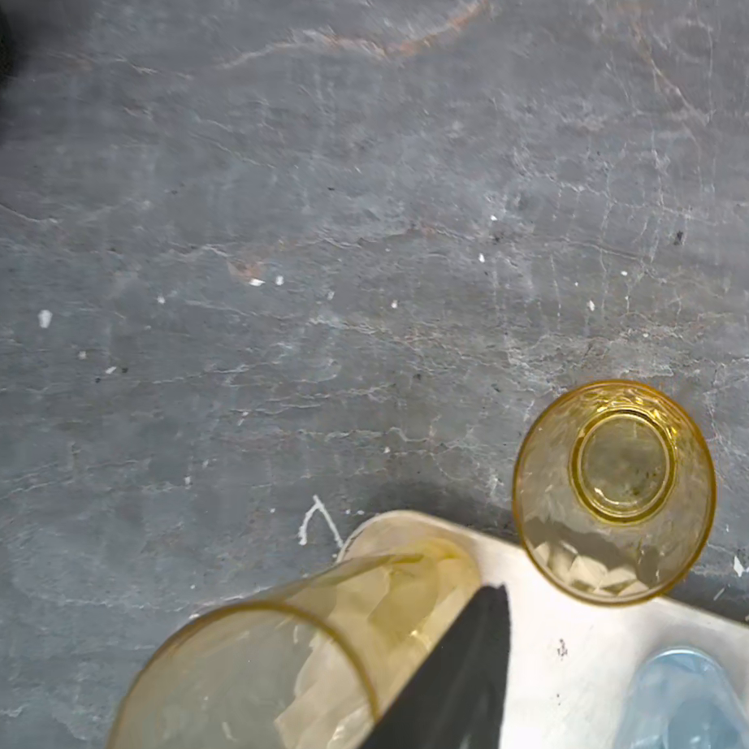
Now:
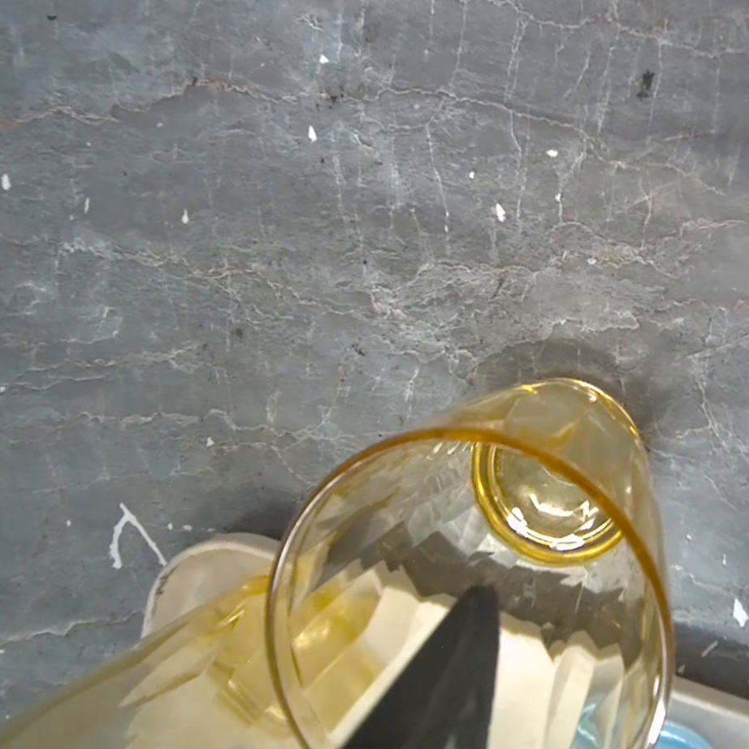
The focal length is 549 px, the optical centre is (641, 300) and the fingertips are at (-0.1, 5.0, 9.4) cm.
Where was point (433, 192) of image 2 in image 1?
[552, 293]
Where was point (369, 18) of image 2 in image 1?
[522, 197]
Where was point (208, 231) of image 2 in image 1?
[408, 313]
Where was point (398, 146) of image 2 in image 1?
[533, 266]
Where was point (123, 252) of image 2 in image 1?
[349, 324]
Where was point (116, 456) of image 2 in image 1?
[318, 460]
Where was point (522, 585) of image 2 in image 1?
[595, 544]
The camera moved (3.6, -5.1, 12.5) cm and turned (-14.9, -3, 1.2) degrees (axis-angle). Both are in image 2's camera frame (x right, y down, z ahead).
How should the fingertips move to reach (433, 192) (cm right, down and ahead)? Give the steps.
In image 1: (552, 293)
Lens distortion: small
With the camera's turn undone = (552, 293) rotated by (14.9, 3, -1.2) degrees = (577, 149)
Parallax in x = 577 - 433 = 144 px
Pixels from centre = 577 - 641 = -64 px
Depth = (focal length × move right - pixels from centre × move ahead) / parallax = (549 × 3.6 - (-64) × 12.5) / 144 = (1976.4 - (-800)) / 144 = 2776.4 / 144 = 19.3 cm
Right of the camera ≈ -7.3 cm
Down from the camera ≈ -3.5 cm
From the fingertips = (right, down, depth) - fingertips = (-7.3, -3.5, 19.3) - (-0.1, 5.0, 9.4) = (-7.2, -8.5, 9.9) cm
Is that point where the fingertips would close? no
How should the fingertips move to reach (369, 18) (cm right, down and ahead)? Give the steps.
In image 1: (522, 197)
Lens distortion: small
With the camera's turn undone = (522, 197) rotated by (14.9, 3, -1.2) degrees = (539, 42)
Parallax in x = 539 - 369 = 170 px
Pixels from centre = 539 - 641 = -102 px
Depth = (focal length × move right - pixels from centre × move ahead) / parallax = (549 × 3.6 - (-102) × 12.5) / 170 = (1976.4 - (-1275)) / 170 = 3251.4 / 170 = 19.1 cm
Right of the camera ≈ -9.5 cm
Down from the camera ≈ -9.3 cm
From the fingertips = (right, down, depth) - fingertips = (-9.5, -9.3, 19.1) - (-0.1, 5.0, 9.4) = (-9.4, -14.3, 9.7) cm
Is that point where the fingertips would close? no
